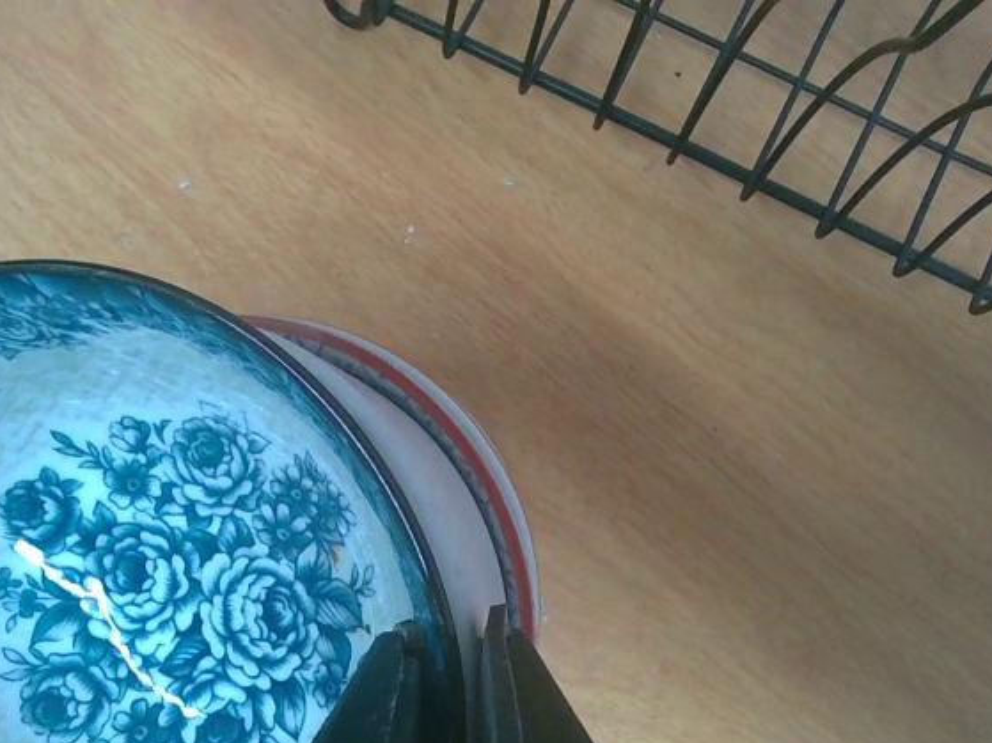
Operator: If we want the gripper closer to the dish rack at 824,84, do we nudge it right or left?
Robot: right
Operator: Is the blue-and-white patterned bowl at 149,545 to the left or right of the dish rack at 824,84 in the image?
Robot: left
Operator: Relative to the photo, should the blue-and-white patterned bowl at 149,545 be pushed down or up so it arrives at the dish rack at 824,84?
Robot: up
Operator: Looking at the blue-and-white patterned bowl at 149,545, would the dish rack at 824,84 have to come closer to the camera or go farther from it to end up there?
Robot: closer
